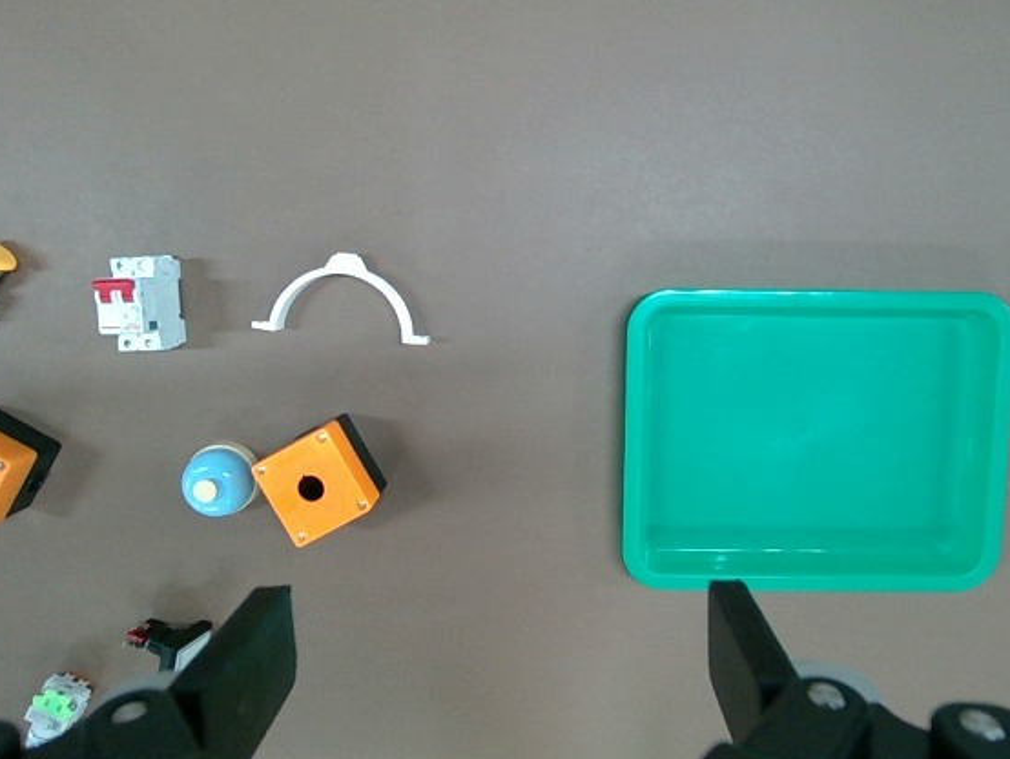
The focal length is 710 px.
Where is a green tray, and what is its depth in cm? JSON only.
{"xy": [817, 435], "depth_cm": 62.9}
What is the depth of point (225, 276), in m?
0.618
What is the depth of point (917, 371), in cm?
62.2
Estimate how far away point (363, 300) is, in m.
0.619
